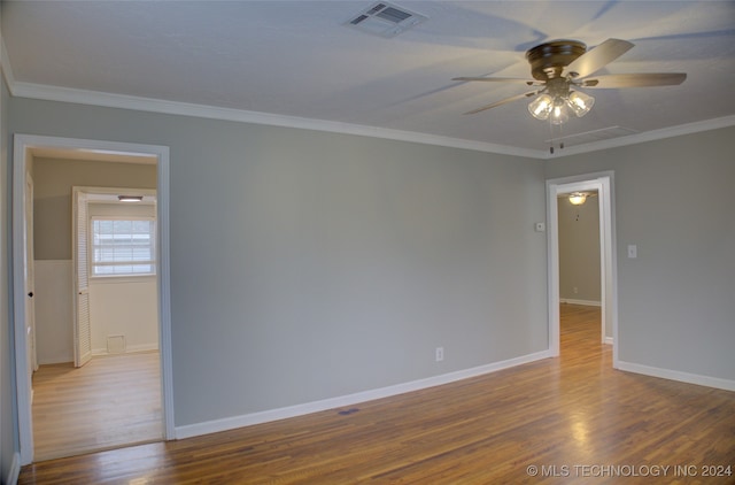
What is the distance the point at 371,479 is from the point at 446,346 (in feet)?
6.74

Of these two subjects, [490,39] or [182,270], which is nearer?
[490,39]

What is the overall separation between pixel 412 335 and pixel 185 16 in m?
3.22

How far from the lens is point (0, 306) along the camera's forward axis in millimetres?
2383

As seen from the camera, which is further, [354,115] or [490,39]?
[354,115]

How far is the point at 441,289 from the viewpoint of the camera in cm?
452

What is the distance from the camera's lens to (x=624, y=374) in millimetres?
4613

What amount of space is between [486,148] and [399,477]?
343 centimetres

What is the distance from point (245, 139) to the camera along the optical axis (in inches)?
139

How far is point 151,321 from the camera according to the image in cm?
632

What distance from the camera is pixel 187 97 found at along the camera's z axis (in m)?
3.15

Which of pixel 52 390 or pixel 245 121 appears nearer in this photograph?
pixel 245 121

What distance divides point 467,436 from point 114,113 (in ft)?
11.0

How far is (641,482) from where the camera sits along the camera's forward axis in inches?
101

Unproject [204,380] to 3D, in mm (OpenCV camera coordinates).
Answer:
(-1202, 1024, 3357)

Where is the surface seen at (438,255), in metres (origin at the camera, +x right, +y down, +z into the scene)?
(0.70, 0.13, 4.50)

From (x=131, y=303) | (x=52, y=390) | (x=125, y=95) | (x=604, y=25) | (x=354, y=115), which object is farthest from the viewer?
(x=131, y=303)

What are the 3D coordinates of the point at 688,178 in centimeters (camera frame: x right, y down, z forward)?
(300, -60, 424)

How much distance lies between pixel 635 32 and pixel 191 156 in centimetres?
288

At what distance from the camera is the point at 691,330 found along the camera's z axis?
13.9 ft

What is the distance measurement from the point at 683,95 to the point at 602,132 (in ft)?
3.41

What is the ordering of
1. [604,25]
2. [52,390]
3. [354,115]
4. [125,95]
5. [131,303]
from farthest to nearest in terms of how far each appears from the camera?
1. [131,303]
2. [52,390]
3. [354,115]
4. [125,95]
5. [604,25]

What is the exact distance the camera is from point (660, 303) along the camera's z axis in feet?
14.6
